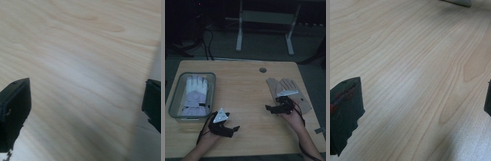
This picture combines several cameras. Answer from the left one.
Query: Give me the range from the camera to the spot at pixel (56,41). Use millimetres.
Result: Looks like 190 mm.
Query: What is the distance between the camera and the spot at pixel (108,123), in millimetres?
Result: About 137 mm from the camera.
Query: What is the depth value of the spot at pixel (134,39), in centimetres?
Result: 18.3 cm from the camera.
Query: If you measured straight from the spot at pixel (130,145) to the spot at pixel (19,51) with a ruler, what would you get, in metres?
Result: roughly 0.165 m
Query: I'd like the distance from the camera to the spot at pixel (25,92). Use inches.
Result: It's 3.5 in away.
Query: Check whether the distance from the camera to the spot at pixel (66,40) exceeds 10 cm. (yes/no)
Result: yes
